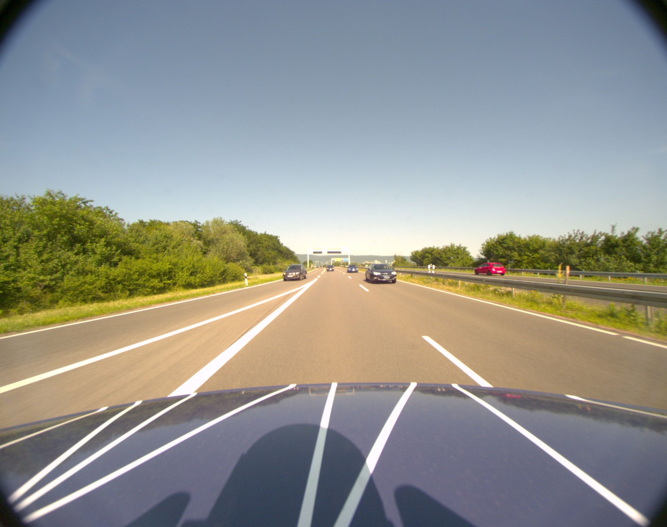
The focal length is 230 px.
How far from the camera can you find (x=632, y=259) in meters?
21.1

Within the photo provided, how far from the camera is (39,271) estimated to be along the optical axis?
1097 cm

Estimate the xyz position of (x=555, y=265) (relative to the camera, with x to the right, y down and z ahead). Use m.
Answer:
(24.42, -0.02, 25.95)

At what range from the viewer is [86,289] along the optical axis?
12289 mm

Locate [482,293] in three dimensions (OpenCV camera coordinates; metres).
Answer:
(7.26, 1.34, 11.51)

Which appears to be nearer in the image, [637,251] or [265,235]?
[637,251]

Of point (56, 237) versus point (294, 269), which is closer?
point (56, 237)

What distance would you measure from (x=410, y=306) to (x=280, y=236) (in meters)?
74.1

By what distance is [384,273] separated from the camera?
1848 cm

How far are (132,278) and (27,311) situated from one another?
4.91m

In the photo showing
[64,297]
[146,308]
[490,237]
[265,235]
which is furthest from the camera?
[265,235]

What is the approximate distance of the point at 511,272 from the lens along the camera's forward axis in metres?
25.3

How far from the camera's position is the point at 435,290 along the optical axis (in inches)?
533

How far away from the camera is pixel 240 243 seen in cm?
4621

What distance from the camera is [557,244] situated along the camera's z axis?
85.5ft

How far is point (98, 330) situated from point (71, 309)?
7.63 m

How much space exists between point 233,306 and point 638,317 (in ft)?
42.9

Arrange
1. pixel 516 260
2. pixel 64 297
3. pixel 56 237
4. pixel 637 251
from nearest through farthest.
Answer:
1. pixel 64 297
2. pixel 56 237
3. pixel 637 251
4. pixel 516 260

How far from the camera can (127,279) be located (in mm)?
14741

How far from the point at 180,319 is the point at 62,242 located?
41.5 feet

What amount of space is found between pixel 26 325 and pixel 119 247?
10.3 meters

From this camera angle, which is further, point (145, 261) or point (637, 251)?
point (637, 251)

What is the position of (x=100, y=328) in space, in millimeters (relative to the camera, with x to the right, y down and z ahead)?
(-7339, 1938, 7329)
